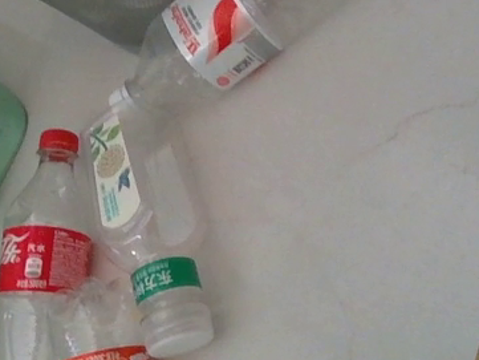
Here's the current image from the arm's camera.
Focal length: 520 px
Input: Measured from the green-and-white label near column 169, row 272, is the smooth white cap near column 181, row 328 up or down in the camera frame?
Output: Down
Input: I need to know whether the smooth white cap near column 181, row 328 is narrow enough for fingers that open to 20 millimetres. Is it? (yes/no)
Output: No
